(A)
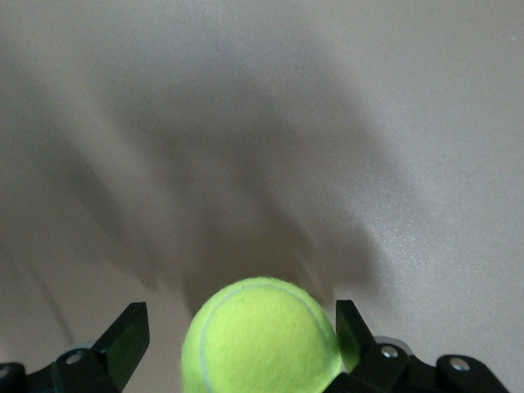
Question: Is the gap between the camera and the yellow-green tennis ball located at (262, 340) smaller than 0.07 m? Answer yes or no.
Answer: No

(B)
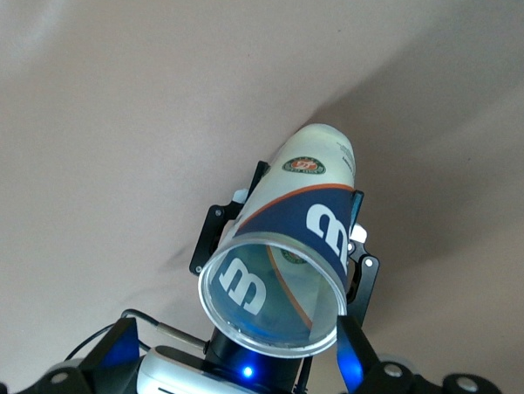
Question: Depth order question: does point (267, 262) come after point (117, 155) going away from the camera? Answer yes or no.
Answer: No

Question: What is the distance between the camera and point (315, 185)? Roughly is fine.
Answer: 0.20 m

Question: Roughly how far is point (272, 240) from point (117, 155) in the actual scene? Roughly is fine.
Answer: 0.30 m

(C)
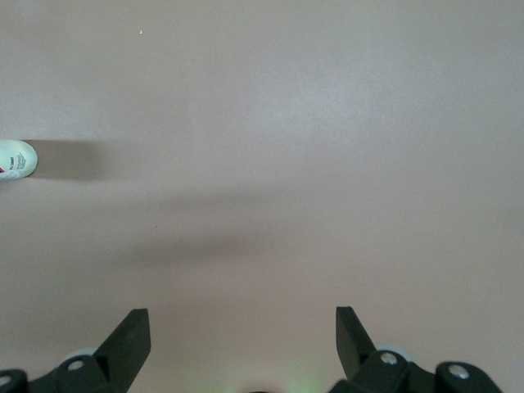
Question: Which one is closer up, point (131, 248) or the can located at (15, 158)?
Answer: The can located at (15, 158)

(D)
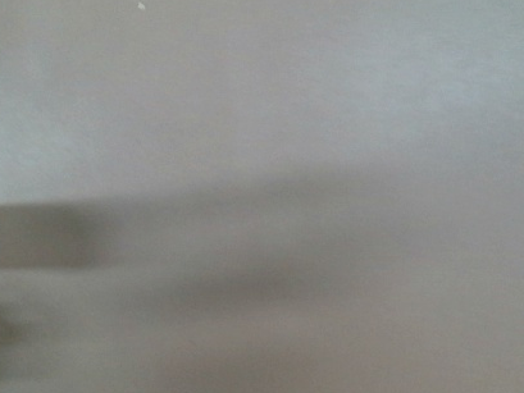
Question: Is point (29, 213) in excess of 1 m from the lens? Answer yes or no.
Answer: No

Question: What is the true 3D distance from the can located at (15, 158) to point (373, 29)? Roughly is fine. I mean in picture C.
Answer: 0.67 m

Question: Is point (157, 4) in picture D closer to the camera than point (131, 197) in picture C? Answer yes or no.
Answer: Yes

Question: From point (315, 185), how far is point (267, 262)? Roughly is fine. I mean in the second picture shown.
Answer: 0.05 m

